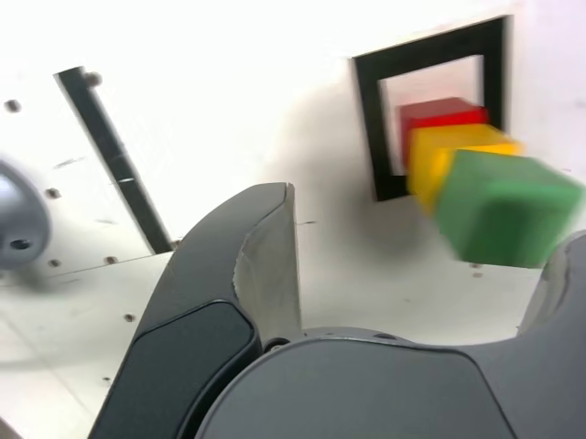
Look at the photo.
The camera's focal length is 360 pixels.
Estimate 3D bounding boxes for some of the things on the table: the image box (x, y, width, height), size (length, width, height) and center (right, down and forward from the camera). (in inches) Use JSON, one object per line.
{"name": "red cube", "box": [398, 97, 90, 76], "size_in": [2.1, 1.1, 1.6], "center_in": [3.3, -2.5, 8.9]}

